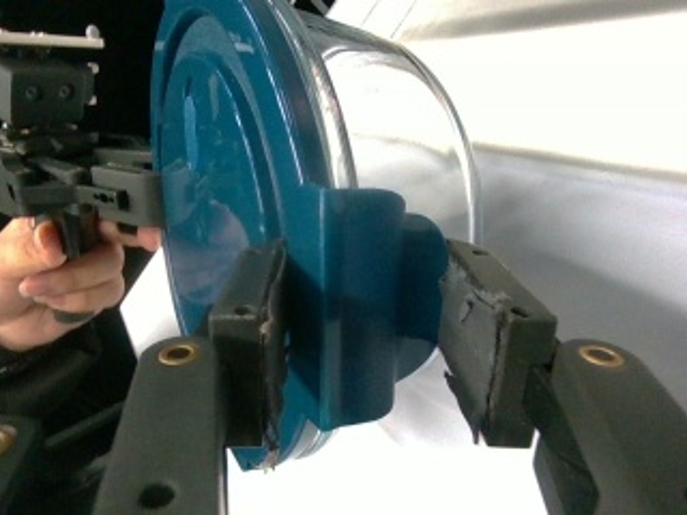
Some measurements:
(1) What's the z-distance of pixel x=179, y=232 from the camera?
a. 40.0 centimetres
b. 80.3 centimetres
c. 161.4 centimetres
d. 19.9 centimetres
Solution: d. 19.9 centimetres
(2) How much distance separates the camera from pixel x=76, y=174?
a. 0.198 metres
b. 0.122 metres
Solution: a. 0.198 metres
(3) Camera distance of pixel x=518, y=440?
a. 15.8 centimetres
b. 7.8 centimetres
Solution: b. 7.8 centimetres
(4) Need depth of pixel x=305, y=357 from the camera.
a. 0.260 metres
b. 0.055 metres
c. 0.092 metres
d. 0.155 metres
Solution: c. 0.092 metres
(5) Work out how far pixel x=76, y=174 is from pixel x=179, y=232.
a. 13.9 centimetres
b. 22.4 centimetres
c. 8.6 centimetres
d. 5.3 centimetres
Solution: d. 5.3 centimetres
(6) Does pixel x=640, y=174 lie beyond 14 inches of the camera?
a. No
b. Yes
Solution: a. No
